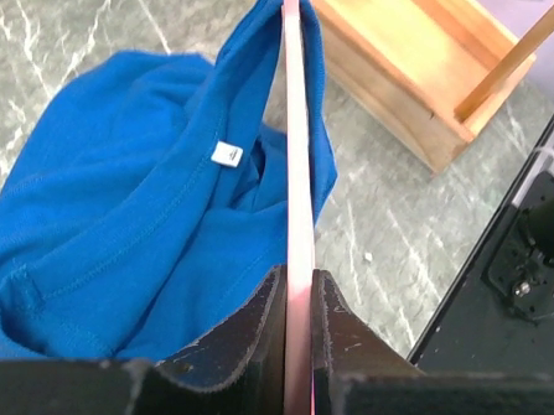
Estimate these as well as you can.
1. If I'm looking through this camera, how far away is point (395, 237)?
~42.1 cm
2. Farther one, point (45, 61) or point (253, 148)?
Point (45, 61)
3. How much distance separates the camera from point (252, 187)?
~32.3 cm
